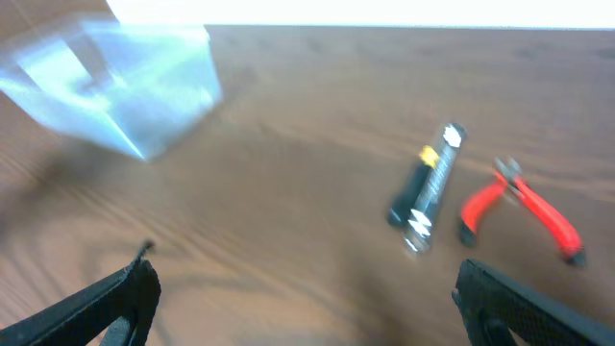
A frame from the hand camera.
Input: Can you tell me which way the gripper should slide sideways to line up with the handle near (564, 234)?
Output: right
Input: The direction from the container near (111, 110) to the handle in the image: down or up?
Output: down
Input: Which lateral side of the container near (111, 110), as seen in the photo, are the fingertips on?
Output: right
Input: If the gripper were moved 50 mm forward, would its fingertips stop short of the handle?
Output: Yes
